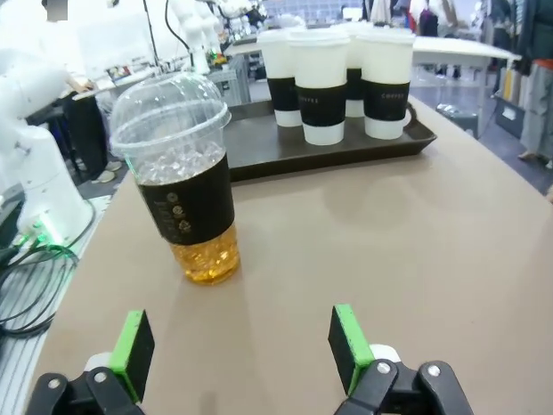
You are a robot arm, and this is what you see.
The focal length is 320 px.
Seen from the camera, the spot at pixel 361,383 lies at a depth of 80 mm.
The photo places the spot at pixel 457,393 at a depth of 71 mm.
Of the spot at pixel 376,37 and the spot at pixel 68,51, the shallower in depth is the spot at pixel 376,37.
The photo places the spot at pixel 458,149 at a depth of 444 mm.
